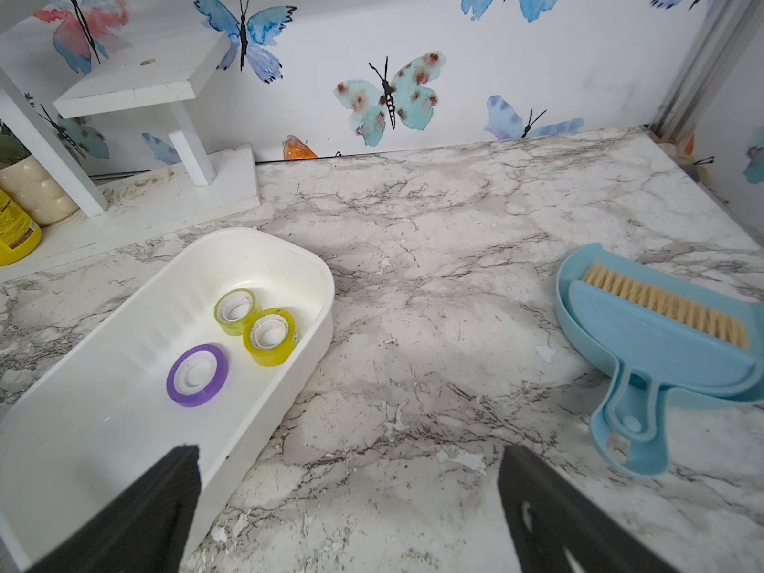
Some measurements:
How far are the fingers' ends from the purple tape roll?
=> ~23.0 centimetres
